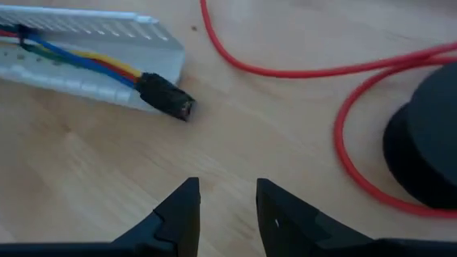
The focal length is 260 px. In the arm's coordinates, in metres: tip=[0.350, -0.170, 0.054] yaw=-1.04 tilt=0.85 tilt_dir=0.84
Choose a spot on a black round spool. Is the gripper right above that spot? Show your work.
Black round spool: pixel (420, 136)
Going straight down, the gripper lands at: (245, 211)
Offset right in the image ~ 0.078 m
Offset up in the image ~ 0.019 m
Image right, in the arm's axes = (cos(yaw), sin(yaw)) = (cos(-1.04), sin(-1.04)) = (0.506, -0.862)
Image up, in the arm's axes = (-sin(yaw), cos(yaw)) = (0.862, 0.506)
Move = offset right * image right + offset up * image up = 0.078 * (0.506, -0.862) + 0.019 * (0.862, 0.506) = (0.056, -0.058) m
Target = tip + move = (0.350, -0.170) + (0.056, -0.058) = (0.406, -0.228) m
Distance to move = sqrt(0.056**2 + (-0.058)**2) = 0.081 m
Lined up (within 0.02 m)? 0.081 >= 0.02, so no
